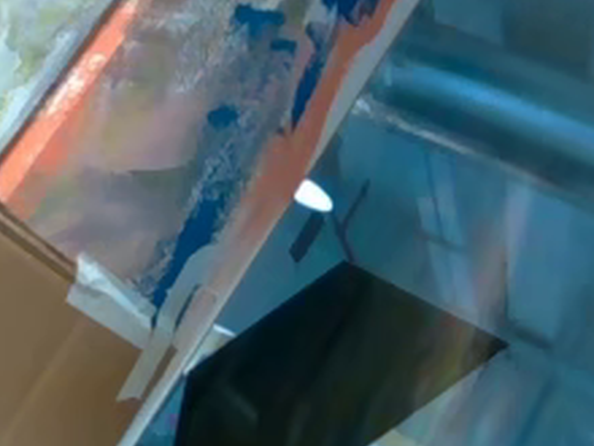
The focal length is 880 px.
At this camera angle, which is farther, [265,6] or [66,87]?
[265,6]

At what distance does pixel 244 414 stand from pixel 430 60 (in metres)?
0.53

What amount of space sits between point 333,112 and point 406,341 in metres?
0.29

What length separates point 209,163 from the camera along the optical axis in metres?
0.92

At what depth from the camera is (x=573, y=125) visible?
3.730 feet

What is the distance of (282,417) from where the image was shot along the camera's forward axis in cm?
104.5

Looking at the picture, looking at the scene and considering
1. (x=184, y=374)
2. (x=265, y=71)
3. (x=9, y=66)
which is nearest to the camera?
(x=9, y=66)

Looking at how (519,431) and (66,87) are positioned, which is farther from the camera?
(519,431)

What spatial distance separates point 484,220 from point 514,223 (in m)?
0.03

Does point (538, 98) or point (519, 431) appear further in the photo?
point (538, 98)

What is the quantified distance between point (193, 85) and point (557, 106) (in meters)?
0.52

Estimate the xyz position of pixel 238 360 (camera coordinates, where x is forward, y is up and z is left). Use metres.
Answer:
(1.083, -0.167, 0.075)

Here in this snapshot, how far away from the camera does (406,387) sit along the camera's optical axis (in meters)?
1.05

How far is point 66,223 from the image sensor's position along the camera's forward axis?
0.75m

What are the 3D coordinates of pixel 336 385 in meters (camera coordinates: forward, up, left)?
(1.056, -0.187, -0.041)

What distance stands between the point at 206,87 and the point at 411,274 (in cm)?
38.9

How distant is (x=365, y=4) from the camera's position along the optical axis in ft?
3.52

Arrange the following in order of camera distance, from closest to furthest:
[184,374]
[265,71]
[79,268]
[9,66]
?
1. [9,66]
2. [79,268]
3. [265,71]
4. [184,374]

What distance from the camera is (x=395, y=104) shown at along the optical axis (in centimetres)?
119.5

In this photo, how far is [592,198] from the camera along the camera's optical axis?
1107 millimetres

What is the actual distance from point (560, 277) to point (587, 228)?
0.07 meters

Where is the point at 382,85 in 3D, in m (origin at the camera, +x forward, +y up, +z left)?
(1.209, 0.187, -0.110)

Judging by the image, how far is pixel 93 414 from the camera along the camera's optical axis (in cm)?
92.0
